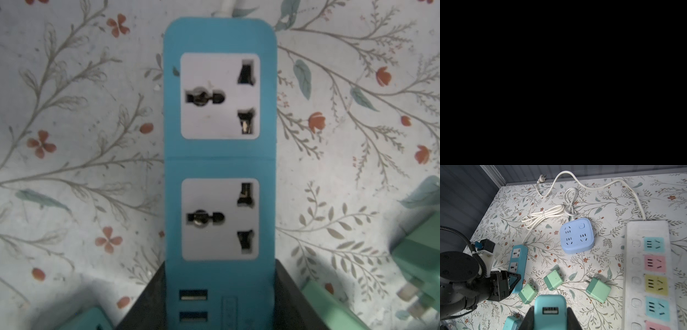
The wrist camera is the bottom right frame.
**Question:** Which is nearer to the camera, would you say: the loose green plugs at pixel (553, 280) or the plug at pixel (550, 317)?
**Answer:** Comparing how far the loose green plugs at pixel (553, 280) and the plug at pixel (550, 317) are from the camera, the nearer is the plug.

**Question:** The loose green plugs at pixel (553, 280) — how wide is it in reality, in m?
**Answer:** The breadth of the loose green plugs at pixel (553, 280) is about 0.047 m.

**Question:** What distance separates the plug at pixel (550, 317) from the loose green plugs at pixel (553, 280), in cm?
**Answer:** Measured in 3D, the distance from the plug at pixel (550, 317) to the loose green plugs at pixel (553, 280) is 21.8 cm.

